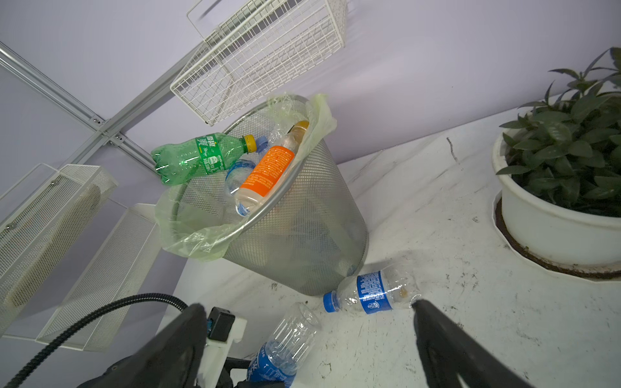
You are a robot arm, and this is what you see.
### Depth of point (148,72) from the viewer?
Around 51.2 cm.

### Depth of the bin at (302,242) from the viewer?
Around 29.5 cm.

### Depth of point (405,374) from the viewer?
Around 31.2 cm.

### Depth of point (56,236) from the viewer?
Around 43.6 cm.

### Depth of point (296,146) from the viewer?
Around 33.8 cm.

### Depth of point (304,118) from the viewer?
Around 34.2 cm.

